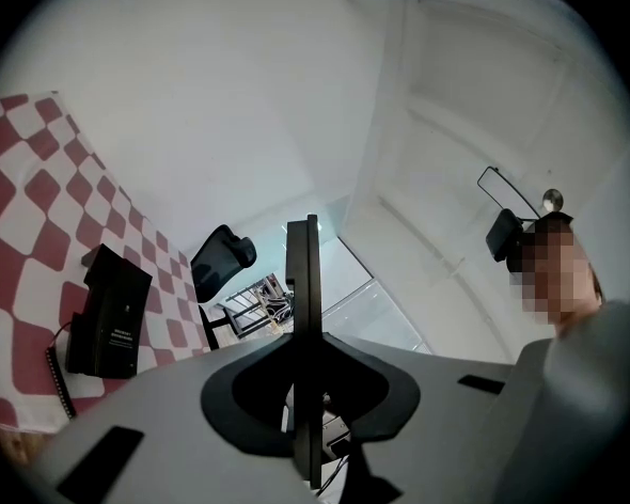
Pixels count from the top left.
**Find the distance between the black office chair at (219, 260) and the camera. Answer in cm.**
106.6cm from the camera.

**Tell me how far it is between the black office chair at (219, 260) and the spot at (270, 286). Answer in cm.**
~194.2cm

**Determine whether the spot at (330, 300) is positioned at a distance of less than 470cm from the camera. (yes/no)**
Yes

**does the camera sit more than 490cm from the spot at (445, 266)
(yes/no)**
No

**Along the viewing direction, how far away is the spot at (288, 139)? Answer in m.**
1.049m, roughly.

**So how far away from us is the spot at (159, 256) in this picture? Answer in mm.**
It's 413mm away.

